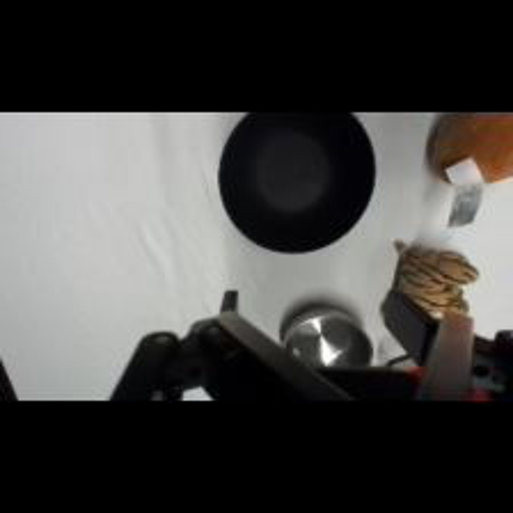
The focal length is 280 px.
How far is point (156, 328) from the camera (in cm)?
46.8
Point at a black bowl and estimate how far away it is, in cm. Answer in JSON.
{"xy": [291, 182], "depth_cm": 36.9}
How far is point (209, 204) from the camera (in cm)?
39.1
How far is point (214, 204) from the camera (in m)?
0.391
